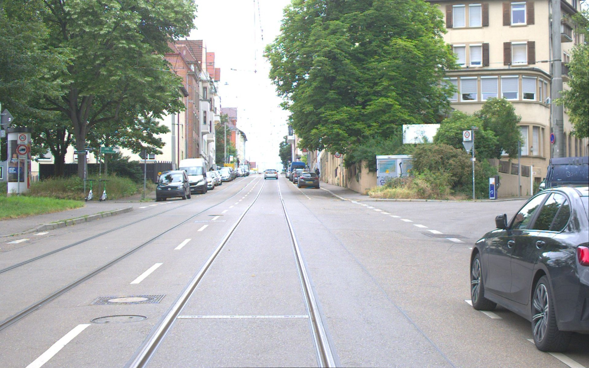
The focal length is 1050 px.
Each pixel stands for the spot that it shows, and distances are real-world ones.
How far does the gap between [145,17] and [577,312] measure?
47.9 m

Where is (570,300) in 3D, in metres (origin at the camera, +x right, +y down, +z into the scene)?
(2.26, 0.98, 8.56)

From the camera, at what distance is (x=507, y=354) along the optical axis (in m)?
8.89

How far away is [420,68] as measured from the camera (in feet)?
233

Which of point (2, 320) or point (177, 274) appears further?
point (177, 274)

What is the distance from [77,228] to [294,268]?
12646mm

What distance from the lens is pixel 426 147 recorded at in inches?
2544

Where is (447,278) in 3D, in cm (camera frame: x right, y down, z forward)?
(229, 144, 1551)

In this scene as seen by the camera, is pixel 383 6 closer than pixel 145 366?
No

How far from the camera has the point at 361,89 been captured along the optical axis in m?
73.1

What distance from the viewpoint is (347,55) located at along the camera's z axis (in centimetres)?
7048

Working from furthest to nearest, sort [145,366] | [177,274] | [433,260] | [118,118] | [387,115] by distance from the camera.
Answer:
1. [387,115]
2. [118,118]
3. [433,260]
4. [177,274]
5. [145,366]

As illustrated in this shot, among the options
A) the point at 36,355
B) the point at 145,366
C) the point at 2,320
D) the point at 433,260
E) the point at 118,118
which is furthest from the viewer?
the point at 118,118

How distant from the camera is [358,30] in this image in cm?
7261

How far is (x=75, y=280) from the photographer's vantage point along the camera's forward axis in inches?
573

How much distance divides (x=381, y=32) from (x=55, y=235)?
1984 inches

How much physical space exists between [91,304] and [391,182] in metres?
54.3

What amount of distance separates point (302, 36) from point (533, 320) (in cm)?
6555

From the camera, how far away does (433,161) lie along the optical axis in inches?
2466

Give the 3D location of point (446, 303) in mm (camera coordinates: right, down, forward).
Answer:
(1848, 1463, 12585)

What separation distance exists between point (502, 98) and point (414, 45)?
24.3 feet

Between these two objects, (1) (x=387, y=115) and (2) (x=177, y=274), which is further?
(1) (x=387, y=115)

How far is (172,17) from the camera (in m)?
56.1
